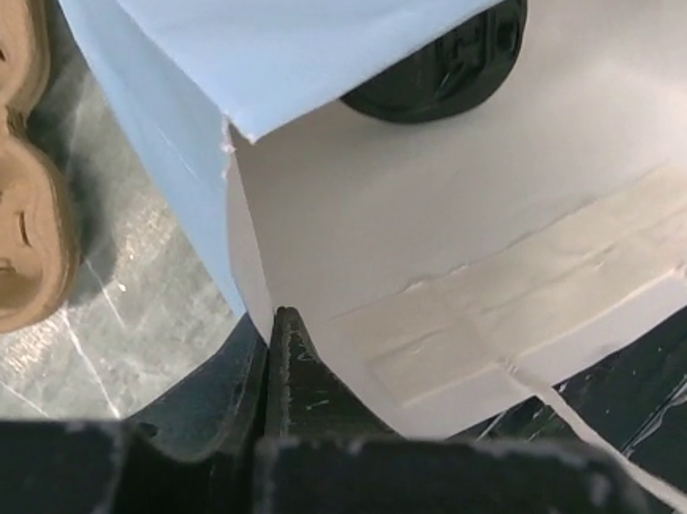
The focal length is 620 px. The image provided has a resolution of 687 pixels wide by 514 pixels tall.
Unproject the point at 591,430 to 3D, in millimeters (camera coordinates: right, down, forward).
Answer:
(164, 115, 423)

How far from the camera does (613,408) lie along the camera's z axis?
426 millimetres

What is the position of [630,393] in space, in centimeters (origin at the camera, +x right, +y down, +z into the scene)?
(19.1, 9.1, 42.7)

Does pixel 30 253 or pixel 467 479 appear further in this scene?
pixel 30 253

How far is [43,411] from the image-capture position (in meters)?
0.372

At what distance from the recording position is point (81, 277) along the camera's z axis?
0.371 m

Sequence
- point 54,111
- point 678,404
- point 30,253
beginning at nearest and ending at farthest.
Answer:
point 30,253 → point 54,111 → point 678,404

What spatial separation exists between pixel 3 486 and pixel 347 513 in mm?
18

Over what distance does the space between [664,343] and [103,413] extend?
1.212ft

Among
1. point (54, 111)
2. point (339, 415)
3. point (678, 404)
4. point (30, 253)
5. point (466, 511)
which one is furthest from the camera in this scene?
point (678, 404)

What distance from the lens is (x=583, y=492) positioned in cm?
3.4

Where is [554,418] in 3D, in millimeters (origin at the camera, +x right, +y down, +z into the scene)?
(139, 106, 419)

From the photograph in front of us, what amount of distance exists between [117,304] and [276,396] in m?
0.314

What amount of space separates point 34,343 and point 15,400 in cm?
3.7

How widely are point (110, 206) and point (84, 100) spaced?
67mm

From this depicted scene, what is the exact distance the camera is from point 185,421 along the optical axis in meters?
0.078

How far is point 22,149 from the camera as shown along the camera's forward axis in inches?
11.87

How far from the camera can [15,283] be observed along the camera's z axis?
32.7 cm

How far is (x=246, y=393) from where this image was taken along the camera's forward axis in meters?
0.091

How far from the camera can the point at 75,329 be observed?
37.2 centimetres

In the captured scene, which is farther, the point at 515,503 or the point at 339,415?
the point at 339,415

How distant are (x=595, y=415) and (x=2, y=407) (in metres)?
0.382

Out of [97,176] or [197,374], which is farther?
[97,176]
